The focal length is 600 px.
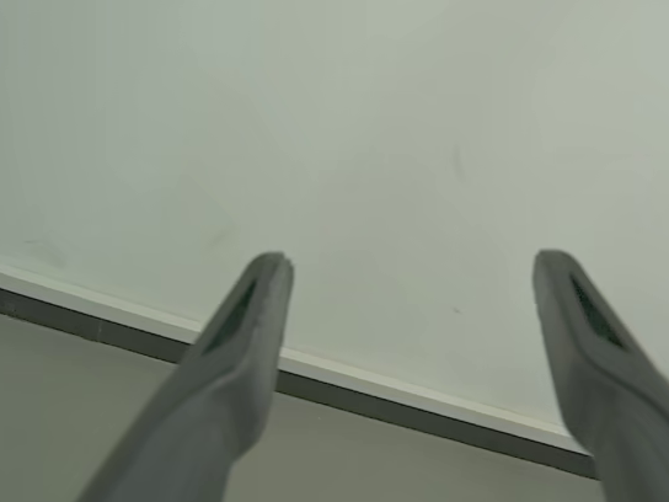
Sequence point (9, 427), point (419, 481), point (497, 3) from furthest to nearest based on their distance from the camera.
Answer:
1. point (419, 481)
2. point (9, 427)
3. point (497, 3)

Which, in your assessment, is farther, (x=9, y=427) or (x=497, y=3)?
(x=9, y=427)

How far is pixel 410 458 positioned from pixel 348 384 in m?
0.124

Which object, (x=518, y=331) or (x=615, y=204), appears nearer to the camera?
(x=615, y=204)

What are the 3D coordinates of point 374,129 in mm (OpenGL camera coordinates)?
(40, 119, -581)

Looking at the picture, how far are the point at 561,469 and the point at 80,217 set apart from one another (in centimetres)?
69.1

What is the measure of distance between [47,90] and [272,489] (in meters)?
0.473

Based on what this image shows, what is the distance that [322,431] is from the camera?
0.758 m

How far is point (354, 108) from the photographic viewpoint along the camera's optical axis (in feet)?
1.872

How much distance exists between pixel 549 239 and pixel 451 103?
187 mm

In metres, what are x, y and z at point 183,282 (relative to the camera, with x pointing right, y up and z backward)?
(-0.170, -0.035, -0.709)

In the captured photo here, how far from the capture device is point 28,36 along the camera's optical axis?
57.1 cm

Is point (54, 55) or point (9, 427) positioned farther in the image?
point (9, 427)

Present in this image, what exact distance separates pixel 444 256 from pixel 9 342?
507 mm

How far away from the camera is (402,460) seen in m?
0.755

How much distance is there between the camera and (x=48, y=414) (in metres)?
0.672

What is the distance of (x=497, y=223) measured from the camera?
621mm

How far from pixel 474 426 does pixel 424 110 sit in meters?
0.439

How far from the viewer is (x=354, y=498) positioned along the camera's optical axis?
0.695m

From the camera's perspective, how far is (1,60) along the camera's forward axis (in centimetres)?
58.7

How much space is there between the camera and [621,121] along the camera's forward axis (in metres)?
0.545

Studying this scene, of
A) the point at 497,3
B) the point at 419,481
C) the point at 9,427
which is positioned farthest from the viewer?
the point at 419,481

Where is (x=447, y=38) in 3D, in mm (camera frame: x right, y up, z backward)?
(102, 192, -525)
